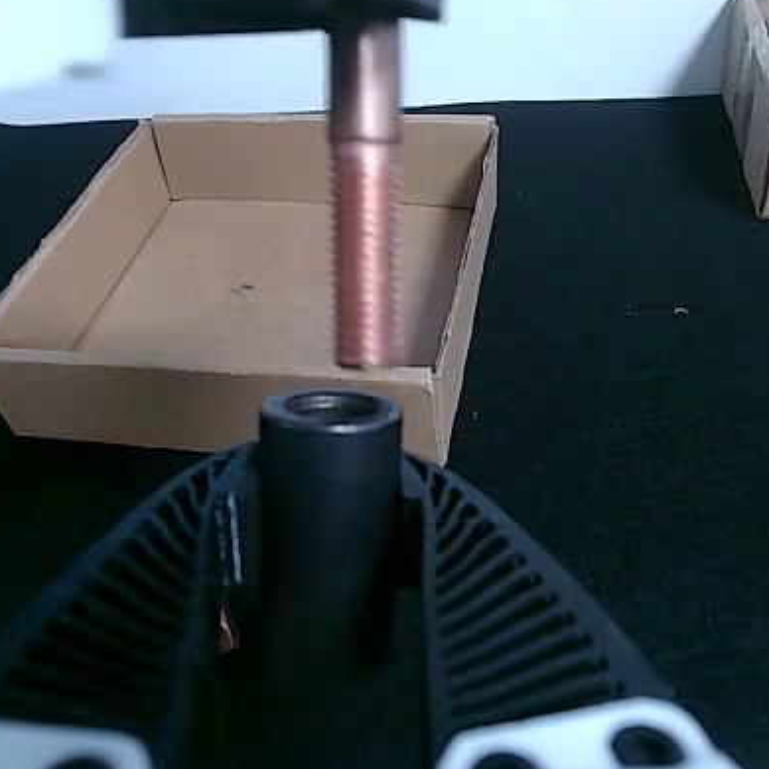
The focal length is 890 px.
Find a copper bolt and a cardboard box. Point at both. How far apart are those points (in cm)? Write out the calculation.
Copper bolt: at (363, 48), depth ≈ 10.8 cm
Cardboard box: at (170, 304), depth ≈ 35.8 cm
Difference across the image ≈ 8.6 cm
Depth difference = 35.8 − 10.8 = 25.0 cm
Distance = √(difference across the image² + depth difference²) = √(8.6² + 25.0²) = 26.4 cm
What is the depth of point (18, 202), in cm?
43.5
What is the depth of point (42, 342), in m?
0.316
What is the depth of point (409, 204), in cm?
39.2
